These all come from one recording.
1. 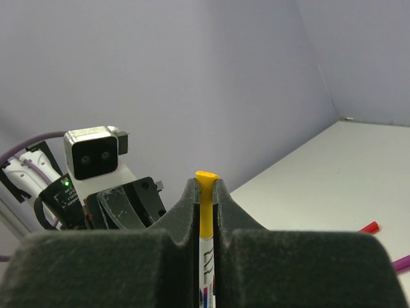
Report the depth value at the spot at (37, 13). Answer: About 0.605 m
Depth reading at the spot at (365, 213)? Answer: About 0.462 m
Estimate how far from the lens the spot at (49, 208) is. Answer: About 0.279 m
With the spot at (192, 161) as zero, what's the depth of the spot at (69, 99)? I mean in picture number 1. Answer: About -0.122 m
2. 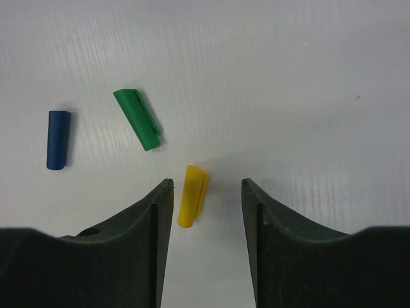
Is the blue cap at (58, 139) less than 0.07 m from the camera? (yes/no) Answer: No
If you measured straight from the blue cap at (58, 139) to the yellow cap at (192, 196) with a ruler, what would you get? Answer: About 0.098 m
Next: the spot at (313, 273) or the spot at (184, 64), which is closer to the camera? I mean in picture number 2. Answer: The spot at (313, 273)
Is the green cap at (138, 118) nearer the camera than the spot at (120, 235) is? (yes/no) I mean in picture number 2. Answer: No
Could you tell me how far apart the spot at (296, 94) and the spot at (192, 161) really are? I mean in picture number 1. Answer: About 0.405 m
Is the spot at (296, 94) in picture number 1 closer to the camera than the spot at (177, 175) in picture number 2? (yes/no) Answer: No
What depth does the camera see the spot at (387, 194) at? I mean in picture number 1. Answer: About 0.473 m
